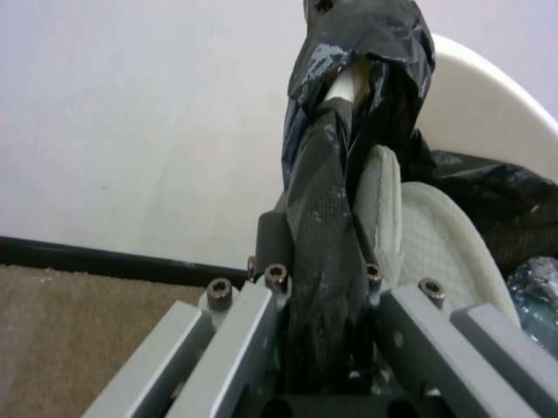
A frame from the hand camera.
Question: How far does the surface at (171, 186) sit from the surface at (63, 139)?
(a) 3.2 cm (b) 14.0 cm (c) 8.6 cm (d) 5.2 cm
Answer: (b) 14.0 cm

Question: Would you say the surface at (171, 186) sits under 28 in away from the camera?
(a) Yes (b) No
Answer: (a) Yes

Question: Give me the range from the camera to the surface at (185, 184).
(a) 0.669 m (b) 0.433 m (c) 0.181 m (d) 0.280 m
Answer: (b) 0.433 m

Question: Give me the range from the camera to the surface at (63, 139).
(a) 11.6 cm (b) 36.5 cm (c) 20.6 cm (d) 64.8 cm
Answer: (b) 36.5 cm

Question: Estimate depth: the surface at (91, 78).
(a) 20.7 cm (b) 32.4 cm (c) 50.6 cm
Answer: (b) 32.4 cm

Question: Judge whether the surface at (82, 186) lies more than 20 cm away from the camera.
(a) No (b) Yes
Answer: (b) Yes

